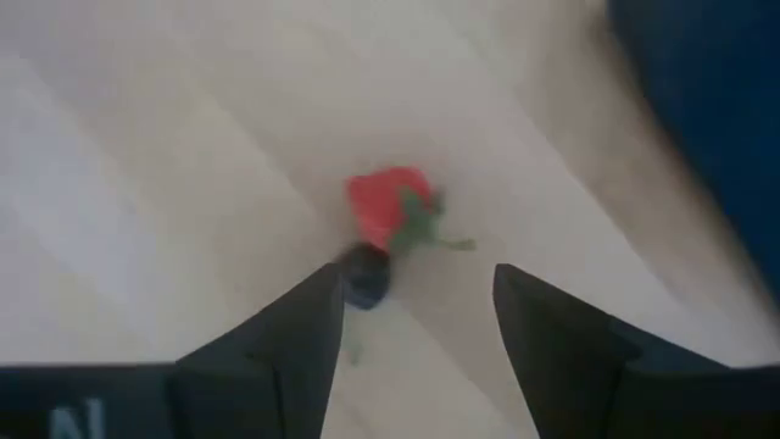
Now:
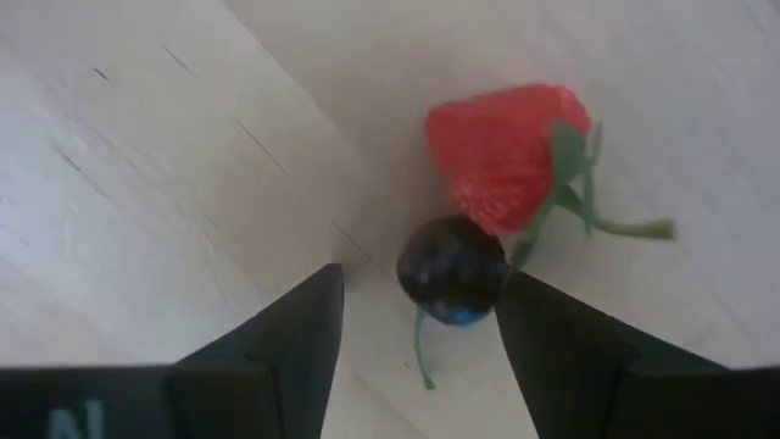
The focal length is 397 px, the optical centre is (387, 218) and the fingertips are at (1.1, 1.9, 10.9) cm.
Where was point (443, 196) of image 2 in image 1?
[360, 231]
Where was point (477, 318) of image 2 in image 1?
[376, 304]
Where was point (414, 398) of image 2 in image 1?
[345, 372]
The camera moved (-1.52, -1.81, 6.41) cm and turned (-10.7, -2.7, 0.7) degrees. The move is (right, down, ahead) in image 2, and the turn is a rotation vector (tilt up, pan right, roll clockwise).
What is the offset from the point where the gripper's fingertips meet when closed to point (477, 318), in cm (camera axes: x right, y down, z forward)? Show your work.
Match in image 1: (376, 304)
Lens distortion: small
Without the rotation = (376, 304) rotated by (10.7, 2.7, -0.7) degrees = (395, 229)
Parallax in y = 229 - 318 = -89 px
Pixels from centre = 229 - 218 = 11 px
Depth = (focal length * move down - pixels from centre * move ahead) / parallax = (397 * (-1.81) - 11 * 6.41) / (-89) = (-718.57 - 70.51) / (-89) = -789.08 / (-89) = 8.9 cm
Right of the camera = (x - centre x) * depth / focal length = (477 - 387) * 8.9 / 397 = 2.0 cm
Down from the camera = (y - centre y) * depth / focal length = (318 - 218) * 8.9 / 397 = 2.2 cm
Offset = (right, down, depth) - fingertips = (2.0, 2.2, 8.9) - (1.1, 1.9, 10.9) = (0.9, 0.3, -2.0) cm
Would the fingertips close on that exact spot? yes
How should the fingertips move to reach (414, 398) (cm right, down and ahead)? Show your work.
Match in image 1: (345, 372)
Lens distortion: small
Without the rotation = (345, 372) rotated by (10.7, 2.7, -0.7) degrees = (367, 292)
Parallax in y = 292 - 398 = -106 px
Pixels from centre = 292 - 218 = 74 px
Depth = (focal length * move down - pixels from centre * move ahead) / parallax = (397 * (-1.81) - 74 * 6.41) / (-106) = (-718.57 - 474.34) / (-106) = -1192.91 / (-106) = 11.3 cm
Right of the camera = (x - centre x) * depth / focal length = (414 - 387) * 11.3 / 397 = 0.8 cm
Down from the camera = (y - centre y) * depth / focal length = (398 - 218) * 11.3 / 397 = 5.1 cm
Offset = (right, down, depth) - fingertips = (0.8, 5.1, 11.3) - (1.1, 1.9, 10.9) = (-0.3, 3.2, 0.4) cm
Would the fingertips close on that exact spot? no
